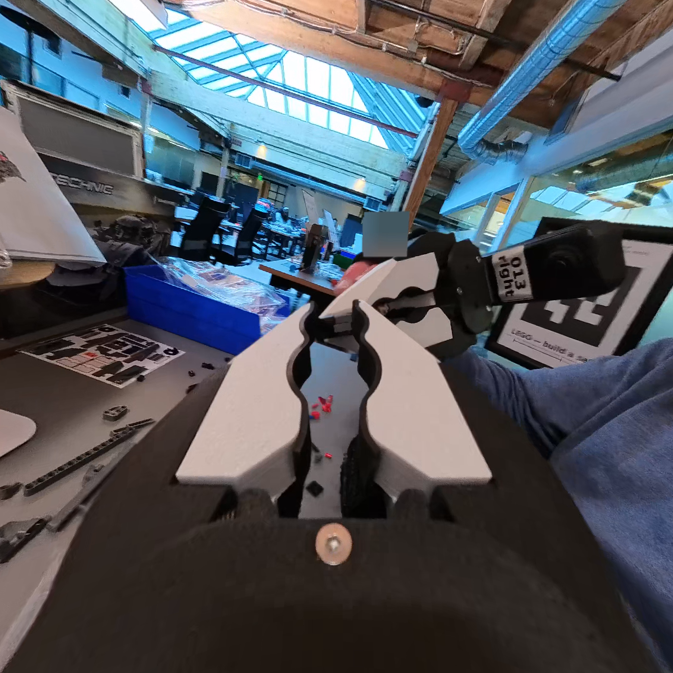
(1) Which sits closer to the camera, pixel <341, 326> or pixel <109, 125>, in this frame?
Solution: pixel <341, 326>
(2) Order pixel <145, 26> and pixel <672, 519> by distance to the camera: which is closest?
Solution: pixel <672, 519>
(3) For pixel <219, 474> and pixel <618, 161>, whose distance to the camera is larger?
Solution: pixel <618, 161>
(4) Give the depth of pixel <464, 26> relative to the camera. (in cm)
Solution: 261.2 centimeters
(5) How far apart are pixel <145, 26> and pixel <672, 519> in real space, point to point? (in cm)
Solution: 565.5 centimeters
